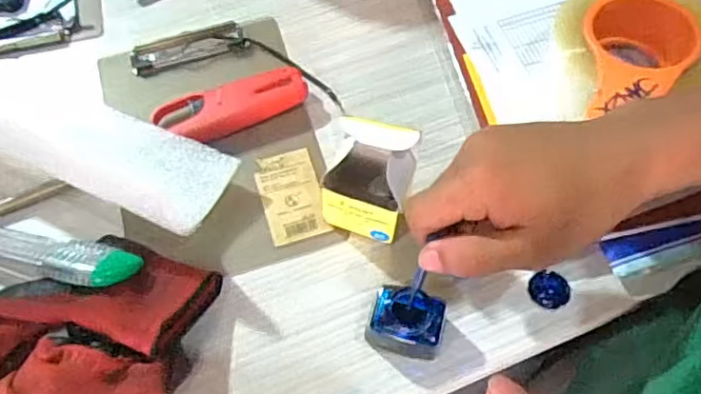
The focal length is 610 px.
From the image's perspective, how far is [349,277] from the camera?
1.415ft

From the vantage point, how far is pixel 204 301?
15.98 inches

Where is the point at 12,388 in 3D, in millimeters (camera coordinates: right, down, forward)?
(-204, 116, 369)

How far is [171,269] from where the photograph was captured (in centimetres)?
42.1

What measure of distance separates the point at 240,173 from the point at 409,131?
0.153 metres

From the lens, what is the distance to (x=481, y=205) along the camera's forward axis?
311mm

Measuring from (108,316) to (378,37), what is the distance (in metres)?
0.317

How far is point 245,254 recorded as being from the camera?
1.437 ft

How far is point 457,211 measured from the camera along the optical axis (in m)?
0.315

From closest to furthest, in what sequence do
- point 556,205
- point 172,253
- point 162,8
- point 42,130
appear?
point 556,205, point 172,253, point 42,130, point 162,8

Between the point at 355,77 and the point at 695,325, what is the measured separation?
12.24 inches

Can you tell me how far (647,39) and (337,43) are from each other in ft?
0.816

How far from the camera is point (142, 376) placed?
37.5 cm

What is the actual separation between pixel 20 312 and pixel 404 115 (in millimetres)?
310

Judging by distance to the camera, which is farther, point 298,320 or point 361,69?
point 361,69

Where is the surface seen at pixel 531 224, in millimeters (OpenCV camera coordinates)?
(92, 14, 309)

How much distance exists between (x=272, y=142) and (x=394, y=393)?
0.692ft

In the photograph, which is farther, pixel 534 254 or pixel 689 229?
pixel 689 229

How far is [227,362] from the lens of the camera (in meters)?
0.403

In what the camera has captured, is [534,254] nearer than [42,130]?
Yes

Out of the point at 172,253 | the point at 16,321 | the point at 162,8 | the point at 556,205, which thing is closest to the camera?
the point at 556,205

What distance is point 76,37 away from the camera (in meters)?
0.542

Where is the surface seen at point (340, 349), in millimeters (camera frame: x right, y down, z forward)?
(-7, 102, 407)
